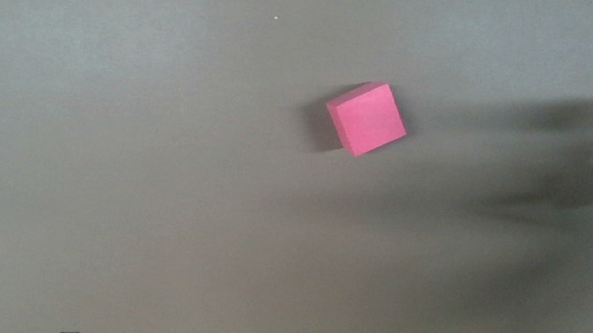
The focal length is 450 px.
Q: how wide the pink cube is (centimetres)? Round it.
A: 6 centimeters
